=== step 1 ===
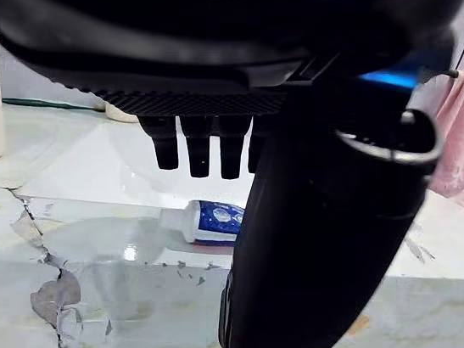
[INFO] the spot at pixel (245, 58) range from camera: 1.9 in
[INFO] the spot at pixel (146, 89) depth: 2.4 in
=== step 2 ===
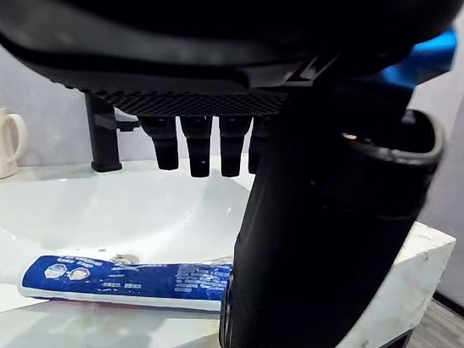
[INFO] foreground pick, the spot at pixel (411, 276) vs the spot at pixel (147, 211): The spot at pixel (411, 276)
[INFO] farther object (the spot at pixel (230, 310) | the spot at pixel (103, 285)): The spot at pixel (103, 285)
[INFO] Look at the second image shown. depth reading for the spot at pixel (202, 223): 20.9 in
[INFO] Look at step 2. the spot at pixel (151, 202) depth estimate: 20.7 in
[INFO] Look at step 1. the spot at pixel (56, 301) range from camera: 6.5 in
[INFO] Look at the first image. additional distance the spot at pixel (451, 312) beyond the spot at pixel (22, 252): 3.5 in
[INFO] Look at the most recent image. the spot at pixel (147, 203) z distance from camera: 20.6 in
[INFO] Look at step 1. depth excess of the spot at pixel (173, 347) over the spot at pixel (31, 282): 1.7 in
